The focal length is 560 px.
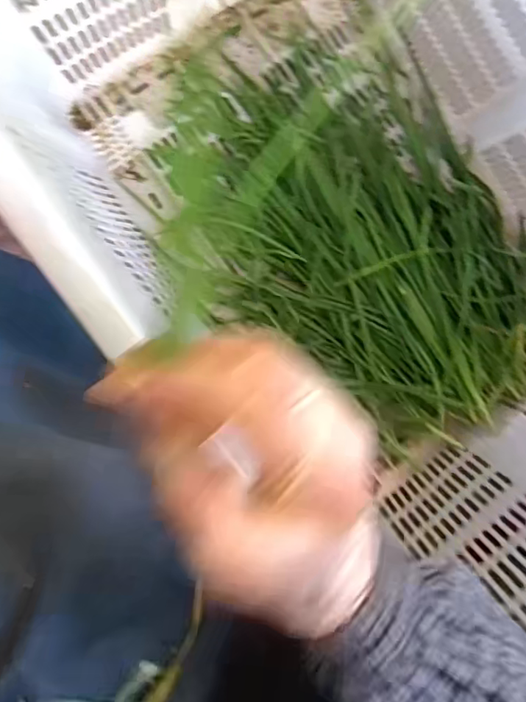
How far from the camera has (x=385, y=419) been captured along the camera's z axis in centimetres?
69.3

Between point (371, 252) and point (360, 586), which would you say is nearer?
point (360, 586)

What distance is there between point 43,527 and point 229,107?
51.3cm

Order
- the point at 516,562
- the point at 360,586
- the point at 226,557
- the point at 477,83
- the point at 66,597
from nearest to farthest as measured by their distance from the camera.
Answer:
the point at 226,557 → the point at 360,586 → the point at 66,597 → the point at 516,562 → the point at 477,83

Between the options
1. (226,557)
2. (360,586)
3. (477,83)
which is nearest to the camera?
(226,557)

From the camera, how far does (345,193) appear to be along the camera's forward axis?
612 mm

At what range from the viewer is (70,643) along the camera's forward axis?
26.5 cm

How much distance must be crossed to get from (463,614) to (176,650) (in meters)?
0.13

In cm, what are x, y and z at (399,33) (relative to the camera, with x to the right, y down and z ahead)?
(16.4, -38.2, 62.6)

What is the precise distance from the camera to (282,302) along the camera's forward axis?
65.3 cm

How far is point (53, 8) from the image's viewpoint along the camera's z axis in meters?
0.46

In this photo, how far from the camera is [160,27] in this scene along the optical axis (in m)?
0.57

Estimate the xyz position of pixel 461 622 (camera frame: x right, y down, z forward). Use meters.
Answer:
(0.087, 0.116, 0.256)

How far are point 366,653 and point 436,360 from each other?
1.542 feet

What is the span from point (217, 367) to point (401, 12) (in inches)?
23.89

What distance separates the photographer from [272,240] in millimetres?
625

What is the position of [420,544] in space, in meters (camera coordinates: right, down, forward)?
(0.165, 0.198, 0.606)

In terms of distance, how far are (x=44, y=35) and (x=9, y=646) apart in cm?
47.2

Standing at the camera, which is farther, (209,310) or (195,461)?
(209,310)

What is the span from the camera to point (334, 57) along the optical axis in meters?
0.63

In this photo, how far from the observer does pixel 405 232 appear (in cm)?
63.8

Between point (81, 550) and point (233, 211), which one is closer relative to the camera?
point (81, 550)

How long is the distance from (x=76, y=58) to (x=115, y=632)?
0.52 metres
